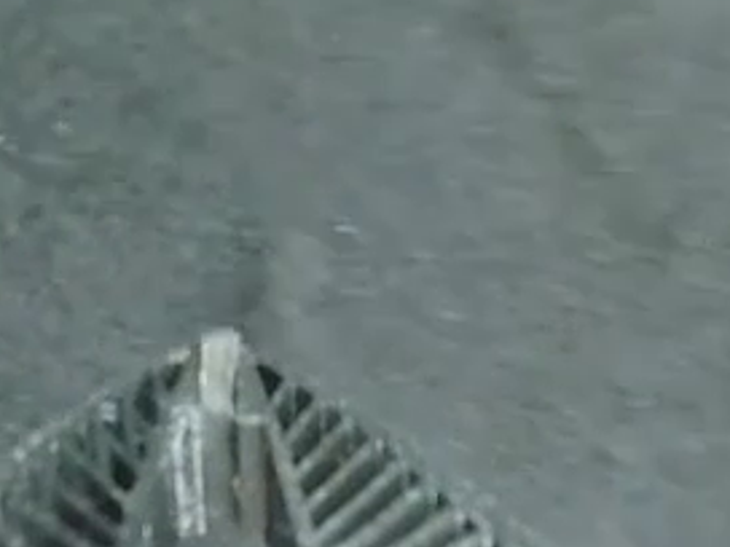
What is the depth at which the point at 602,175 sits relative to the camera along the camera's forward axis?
0.461 ft

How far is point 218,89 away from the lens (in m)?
0.135

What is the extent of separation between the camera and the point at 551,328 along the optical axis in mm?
143

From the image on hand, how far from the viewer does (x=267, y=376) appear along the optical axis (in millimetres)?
121

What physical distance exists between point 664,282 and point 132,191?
0.063m

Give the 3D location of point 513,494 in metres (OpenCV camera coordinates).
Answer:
(0.018, 0.026, 0.147)

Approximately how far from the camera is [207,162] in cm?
13.6

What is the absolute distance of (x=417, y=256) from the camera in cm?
14.0

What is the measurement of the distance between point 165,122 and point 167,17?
12mm

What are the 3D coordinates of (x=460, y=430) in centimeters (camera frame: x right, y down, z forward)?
(1.1, 1.9, 14.5)

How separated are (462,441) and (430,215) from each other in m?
0.027

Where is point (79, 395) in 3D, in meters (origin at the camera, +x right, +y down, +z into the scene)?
(-0.033, 0.014, 0.140)

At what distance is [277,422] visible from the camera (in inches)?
4.44

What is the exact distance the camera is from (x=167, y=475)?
10.9cm

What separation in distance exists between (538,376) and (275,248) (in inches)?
1.37

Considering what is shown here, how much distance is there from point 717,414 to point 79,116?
83 mm

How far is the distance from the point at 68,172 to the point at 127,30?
0.017 metres

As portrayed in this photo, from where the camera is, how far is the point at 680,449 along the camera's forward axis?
148 mm
